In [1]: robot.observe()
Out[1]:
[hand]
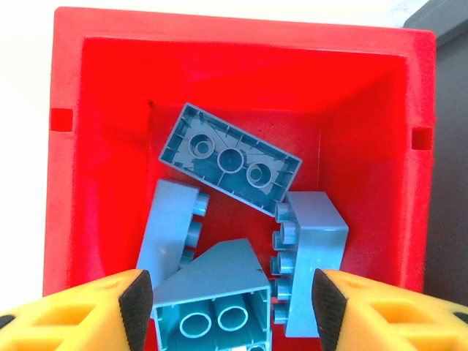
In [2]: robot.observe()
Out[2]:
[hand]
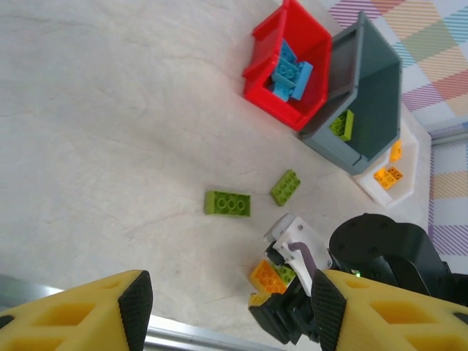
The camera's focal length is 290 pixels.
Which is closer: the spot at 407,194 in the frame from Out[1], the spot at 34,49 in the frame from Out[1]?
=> the spot at 407,194 in the frame from Out[1]
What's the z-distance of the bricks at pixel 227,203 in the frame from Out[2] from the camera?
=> approximately 388 mm
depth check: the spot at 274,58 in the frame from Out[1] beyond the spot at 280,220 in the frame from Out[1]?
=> no
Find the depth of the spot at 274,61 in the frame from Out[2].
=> approximately 407 mm
